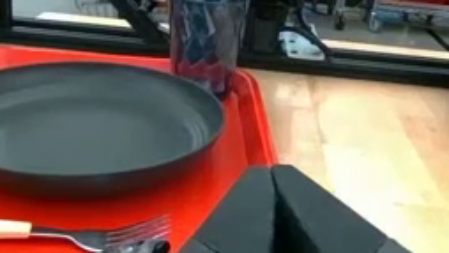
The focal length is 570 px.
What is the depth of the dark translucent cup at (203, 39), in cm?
59.4
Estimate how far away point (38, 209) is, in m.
0.40
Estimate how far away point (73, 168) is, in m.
0.45
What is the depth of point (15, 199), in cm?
41.0
